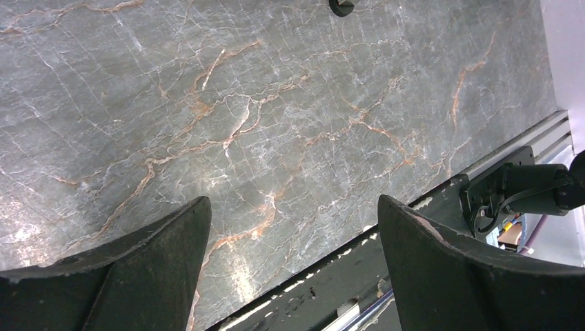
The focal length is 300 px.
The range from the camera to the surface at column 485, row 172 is 0.382 m.
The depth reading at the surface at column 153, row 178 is 0.176 m.
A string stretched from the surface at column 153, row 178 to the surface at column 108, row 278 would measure 0.117 m.
